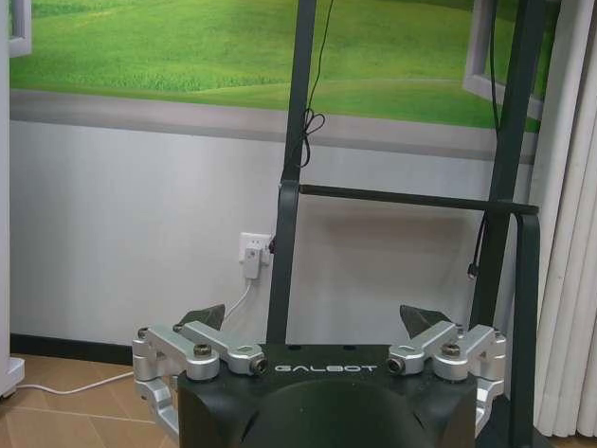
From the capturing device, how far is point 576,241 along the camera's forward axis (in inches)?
34.45

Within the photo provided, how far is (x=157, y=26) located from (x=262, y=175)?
48.2 centimetres

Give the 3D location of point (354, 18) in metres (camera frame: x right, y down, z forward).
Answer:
(0.147, -0.538, 0.969)

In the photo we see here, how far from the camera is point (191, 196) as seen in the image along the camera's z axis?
1.035 m

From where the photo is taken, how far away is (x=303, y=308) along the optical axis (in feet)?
3.502

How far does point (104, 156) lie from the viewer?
3.371ft

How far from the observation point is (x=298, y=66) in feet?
2.781

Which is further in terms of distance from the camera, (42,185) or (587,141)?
(42,185)

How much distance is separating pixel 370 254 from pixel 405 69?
1.656ft

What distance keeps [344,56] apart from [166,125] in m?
0.515

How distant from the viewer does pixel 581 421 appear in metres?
0.931

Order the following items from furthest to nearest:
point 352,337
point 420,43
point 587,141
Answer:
1. point 352,337
2. point 420,43
3. point 587,141

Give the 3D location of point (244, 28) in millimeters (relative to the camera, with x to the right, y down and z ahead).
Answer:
(-142, -517, 978)

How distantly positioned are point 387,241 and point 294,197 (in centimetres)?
38.1

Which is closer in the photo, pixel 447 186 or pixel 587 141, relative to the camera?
pixel 587 141

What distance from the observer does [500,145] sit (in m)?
0.905

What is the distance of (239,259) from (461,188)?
64.8cm

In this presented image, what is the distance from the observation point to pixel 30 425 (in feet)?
2.678

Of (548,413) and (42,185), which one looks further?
(42,185)

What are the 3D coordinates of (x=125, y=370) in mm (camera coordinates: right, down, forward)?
(-499, 424, 1052)

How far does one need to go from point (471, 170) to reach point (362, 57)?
1.393 ft

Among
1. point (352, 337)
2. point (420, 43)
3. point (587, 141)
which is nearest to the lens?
point (587, 141)

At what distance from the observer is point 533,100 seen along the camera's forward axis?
980 mm
